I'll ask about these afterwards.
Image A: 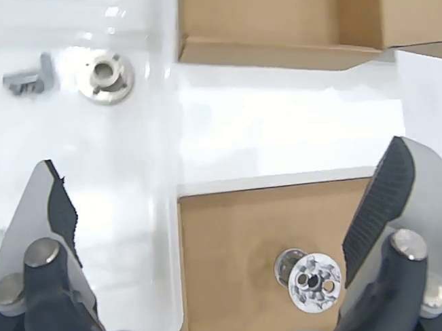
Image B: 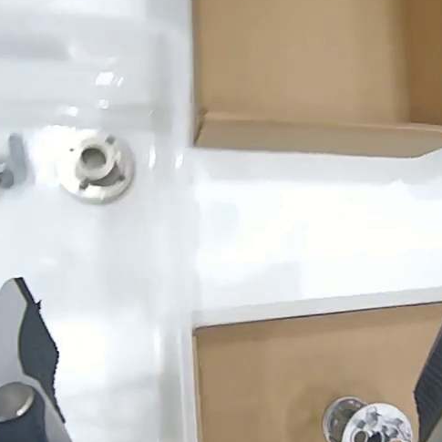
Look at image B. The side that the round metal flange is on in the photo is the left.
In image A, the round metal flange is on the left.
